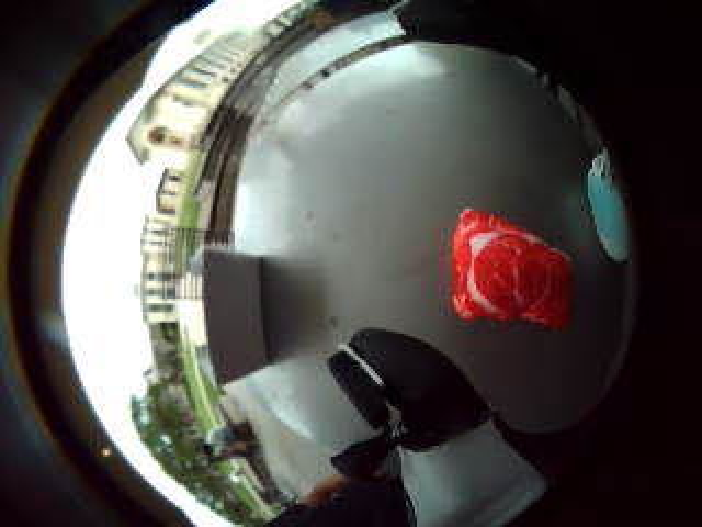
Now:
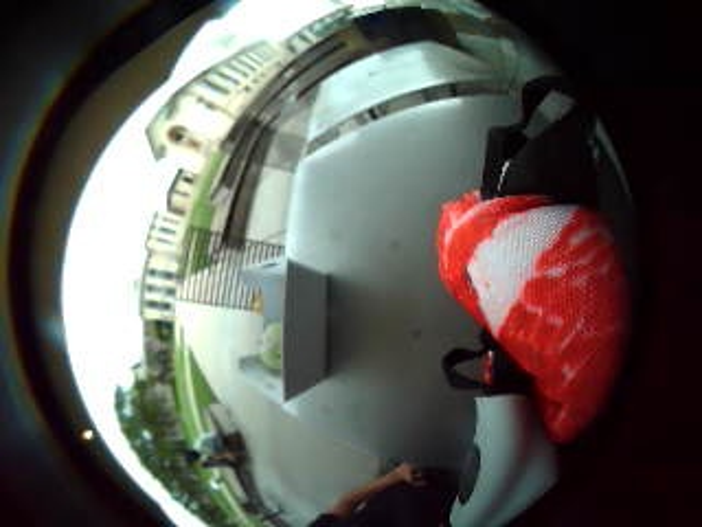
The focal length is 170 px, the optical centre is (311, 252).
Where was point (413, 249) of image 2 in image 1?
[338, 221]
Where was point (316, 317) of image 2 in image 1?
[254, 303]
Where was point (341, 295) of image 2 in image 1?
[276, 279]
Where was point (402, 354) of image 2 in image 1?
[330, 347]
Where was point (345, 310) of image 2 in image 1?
[280, 295]
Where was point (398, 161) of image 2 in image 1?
[331, 124]
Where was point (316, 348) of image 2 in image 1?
[256, 335]
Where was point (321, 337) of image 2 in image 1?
[261, 323]
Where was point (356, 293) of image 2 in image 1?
[287, 276]
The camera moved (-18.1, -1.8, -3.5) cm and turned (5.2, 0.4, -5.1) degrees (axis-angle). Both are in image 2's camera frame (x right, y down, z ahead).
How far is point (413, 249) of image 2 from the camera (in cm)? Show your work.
Same point in image 1: (338, 221)
Lens distortion: too large to triangulate
Estimated depth: about 35.4 cm
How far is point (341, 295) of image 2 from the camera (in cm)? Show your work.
Same point in image 1: (276, 279)
Lens distortion: small
Corrected for the turn = (276, 279) rotated by (-5.2, -0.4, 5.1) degrees = (271, 292)
Shift in x = 271 - 341 = -70 px
Pixels from centre = 271 - 311 = -40 px
Depth = (focal length * move right - pixels from centre * move ahead) / shift = (170 * (-18.1) - (-40) * (-3.5)) / (-70) = (-3077 - 140) / (-70) = -3217 / (-70) = 46.0 cm
